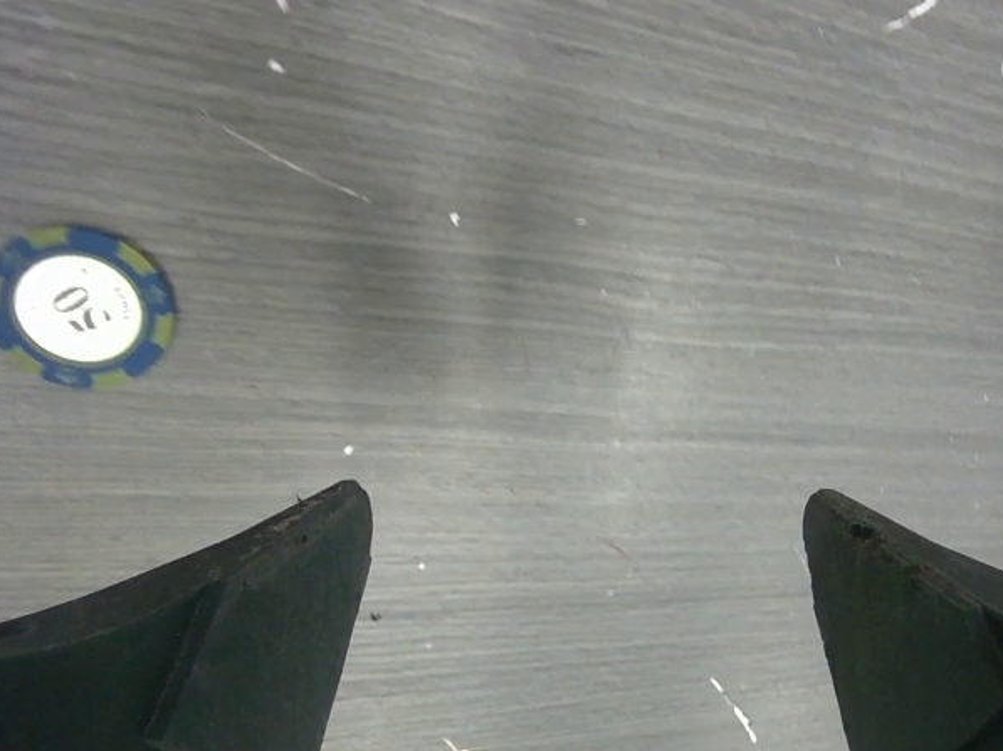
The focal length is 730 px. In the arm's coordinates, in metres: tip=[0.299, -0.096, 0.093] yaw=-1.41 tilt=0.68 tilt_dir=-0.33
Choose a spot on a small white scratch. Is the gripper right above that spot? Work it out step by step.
Small white scratch: pixel (741, 718)
Going straight down, the gripper lands at: (495, 397)
Error right in the image ≈ 0.098 m
Error up in the image ≈ -0.150 m
Image right, in the arm's axes = (cos(yaw), sin(yaw)) = (cos(-1.41), sin(-1.41)) = (0.160, -0.987)
Image up, in the arm's axes = (-sin(yaw), cos(yaw)) = (0.987, 0.160)
Move = error right × image right + error up × image up = 0.098 × (0.160, -0.987) + (-0.150) × (0.987, 0.160) = (-0.132, -0.121) m
Target = tip + move = (0.299, -0.096) + (-0.132, -0.121) = (0.167, -0.217) m
Distance to move = √((-0.132)² + (-0.121)²) = 0.179 m
Lined up (within 0.02 m)? 0.179 ≥ 0.02, so no
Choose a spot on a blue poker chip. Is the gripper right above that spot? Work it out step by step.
Blue poker chip: pixel (79, 301)
Going straight down, the gripper lands at: (495, 397)
Error right in the image ≈ -0.103 m
Error up in the image ≈ 0.035 m
Image right, in the arm's axes = (cos(yaw), sin(yaw)) = (cos(-1.41), sin(-1.41)) = (0.160, -0.987)
Image up, in the arm's axes = (-sin(yaw), cos(yaw)) = (0.987, 0.160)
Move = error right × image right + error up × image up = -0.103 × (0.160, -0.987) + 0.035 × (0.987, 0.160) = (0.018, 0.107) m
Target = tip + move = (0.299, -0.096) + (0.018, 0.107) = (0.317, 0.011) m
Distance to move = √(0.018² + 0.107²) = 0.109 m
Lined up (within 0.02 m)? 0.109 ≥ 0.02, so no
